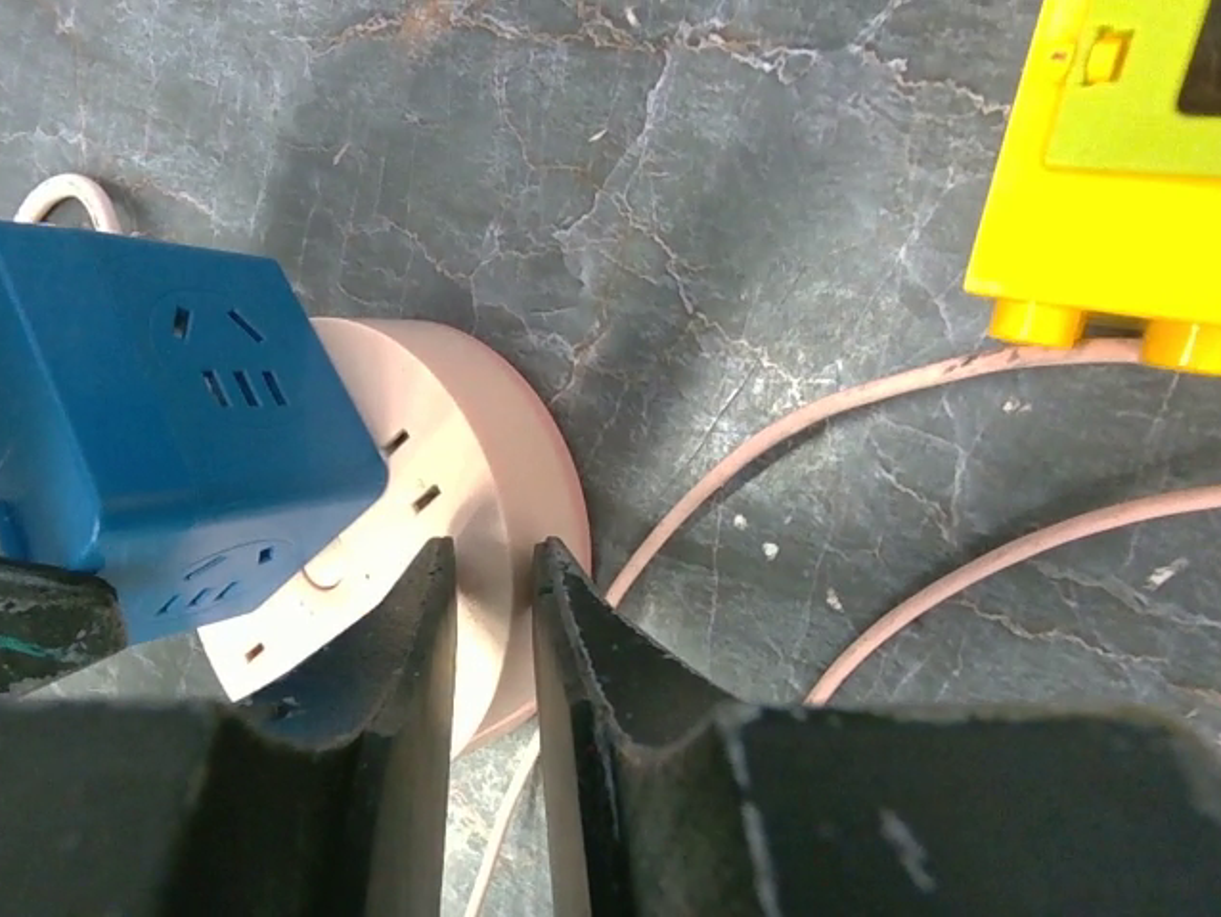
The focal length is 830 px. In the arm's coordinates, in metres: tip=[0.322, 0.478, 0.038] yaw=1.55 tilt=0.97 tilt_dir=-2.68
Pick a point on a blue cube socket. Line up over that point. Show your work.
Blue cube socket: pixel (127, 433)
Spot straight below the gripper: (494, 553)
Offset right in the image ≈ -0.032 m
Offset up in the image ≈ 0.022 m
Image right, in the arm's axes = (cos(yaw), sin(yaw)) = (cos(1.55), sin(1.55)) = (0.021, 1.000)
Image up, in the arm's axes = (-sin(yaw), cos(yaw)) = (-1.000, 0.021)
Move = offset right · image right + offset up · image up = -0.032 · (0.021, 1.000) + 0.022 · (-1.000, 0.021) = (-0.023, -0.032) m
Target = tip + move = (0.322, 0.478) + (-0.023, -0.032) = (0.299, 0.446) m
Distance to move = √((-0.023)² + (-0.032)²) = 0.039 m
Already lined up (within 0.02 m)? 0.039 ≥ 0.02, so no
